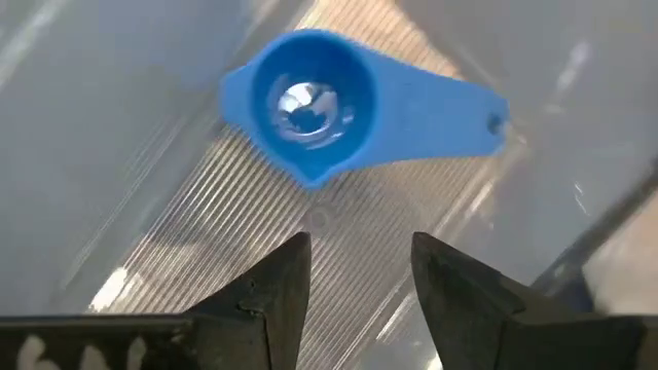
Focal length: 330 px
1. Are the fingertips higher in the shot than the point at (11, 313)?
Yes.
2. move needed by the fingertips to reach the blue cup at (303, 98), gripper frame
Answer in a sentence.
The hand-frame displacement from the fingertips to the blue cup at (303, 98) is 2.2 cm to the left, 4.3 cm up and 4.9 cm forward.
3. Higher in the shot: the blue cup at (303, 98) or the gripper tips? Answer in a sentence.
The blue cup at (303, 98) is higher in the shot.
